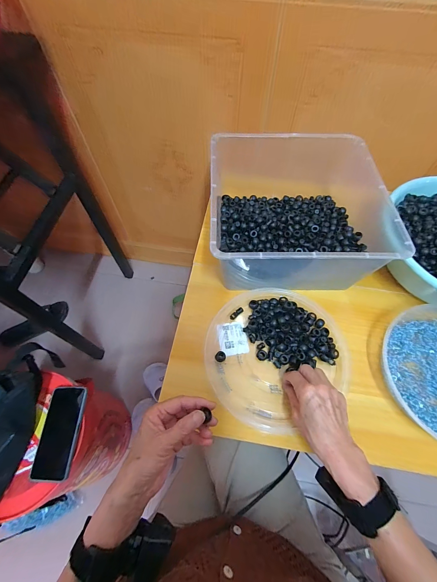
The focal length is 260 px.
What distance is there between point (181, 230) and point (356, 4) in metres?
0.741

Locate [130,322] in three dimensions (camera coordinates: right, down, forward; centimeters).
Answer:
(-35.2, 12.8, 103.0)

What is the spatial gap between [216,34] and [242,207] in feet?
0.955

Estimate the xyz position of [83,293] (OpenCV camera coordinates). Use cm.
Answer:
(-56.3, 1.0, 106.9)

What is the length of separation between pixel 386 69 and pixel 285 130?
19.0 cm

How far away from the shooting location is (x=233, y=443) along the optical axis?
1.333ft

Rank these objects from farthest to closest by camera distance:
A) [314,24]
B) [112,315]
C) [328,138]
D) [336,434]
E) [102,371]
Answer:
[112,315] > [102,371] > [328,138] > [314,24] > [336,434]

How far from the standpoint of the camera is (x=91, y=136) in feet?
2.195

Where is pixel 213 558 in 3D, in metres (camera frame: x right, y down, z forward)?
(-0.005, 0.312, 0.297)

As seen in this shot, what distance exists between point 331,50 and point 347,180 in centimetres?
21.9

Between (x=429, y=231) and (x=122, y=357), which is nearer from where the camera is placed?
(x=429, y=231)

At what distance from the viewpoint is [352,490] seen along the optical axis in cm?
28.6

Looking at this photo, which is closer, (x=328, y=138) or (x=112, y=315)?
(x=328, y=138)

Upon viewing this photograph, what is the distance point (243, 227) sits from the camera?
51.0cm

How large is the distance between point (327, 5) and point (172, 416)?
64.4cm

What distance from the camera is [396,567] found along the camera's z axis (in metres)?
0.253

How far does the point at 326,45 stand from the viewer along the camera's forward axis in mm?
432

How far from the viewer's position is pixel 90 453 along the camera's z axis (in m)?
0.557

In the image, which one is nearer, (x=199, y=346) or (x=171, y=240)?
(x=199, y=346)

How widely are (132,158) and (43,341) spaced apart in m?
0.688

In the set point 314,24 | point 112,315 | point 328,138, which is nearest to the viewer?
point 314,24

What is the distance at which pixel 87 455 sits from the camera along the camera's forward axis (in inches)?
21.40

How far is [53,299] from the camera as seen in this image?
40.72 inches
